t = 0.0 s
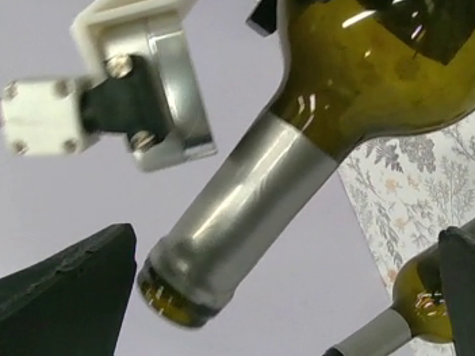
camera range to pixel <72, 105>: 13 cm
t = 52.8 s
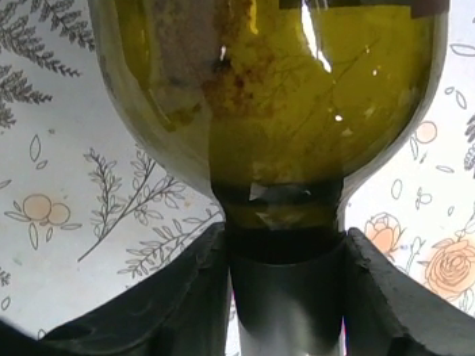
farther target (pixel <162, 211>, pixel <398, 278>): Pixel <162, 211>
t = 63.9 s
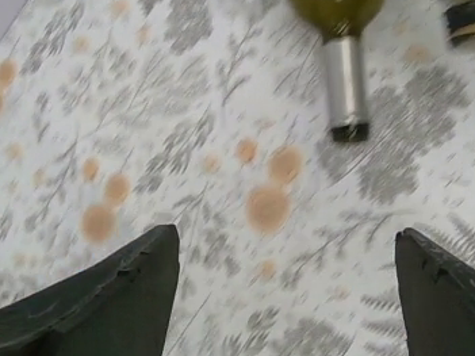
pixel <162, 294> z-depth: 13 cm
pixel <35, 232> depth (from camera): 57 cm
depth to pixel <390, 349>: 41 cm
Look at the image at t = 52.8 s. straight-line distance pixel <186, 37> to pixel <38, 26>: 11 cm
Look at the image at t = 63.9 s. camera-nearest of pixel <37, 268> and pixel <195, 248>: Pixel <195, 248>
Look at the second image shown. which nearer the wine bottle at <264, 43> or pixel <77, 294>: The wine bottle at <264, 43>
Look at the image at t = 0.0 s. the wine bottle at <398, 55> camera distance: 13 cm
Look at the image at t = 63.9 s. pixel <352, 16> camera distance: 35 cm
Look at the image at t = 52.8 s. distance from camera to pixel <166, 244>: 21 cm
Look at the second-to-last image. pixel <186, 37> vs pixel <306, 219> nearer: Pixel <186, 37>
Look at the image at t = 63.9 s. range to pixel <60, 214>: 56 cm
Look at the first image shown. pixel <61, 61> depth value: 67 cm
